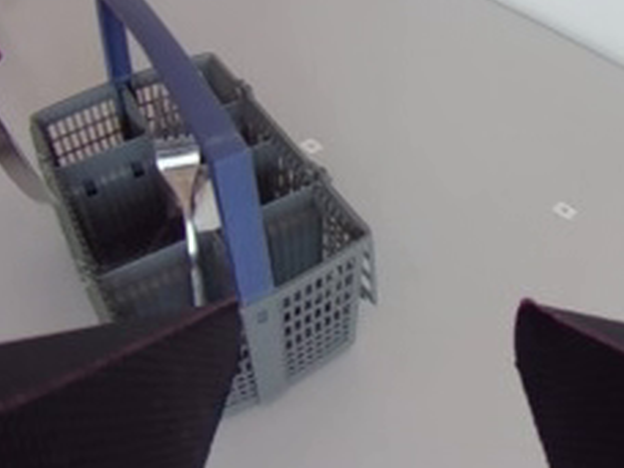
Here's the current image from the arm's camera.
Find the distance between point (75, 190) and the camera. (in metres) ~0.401 m
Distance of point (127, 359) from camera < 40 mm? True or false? false
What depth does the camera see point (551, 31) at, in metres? ~0.713 m
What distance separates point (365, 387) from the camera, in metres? ~0.406 m
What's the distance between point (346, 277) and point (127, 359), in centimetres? ~28.0 cm
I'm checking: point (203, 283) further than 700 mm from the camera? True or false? false
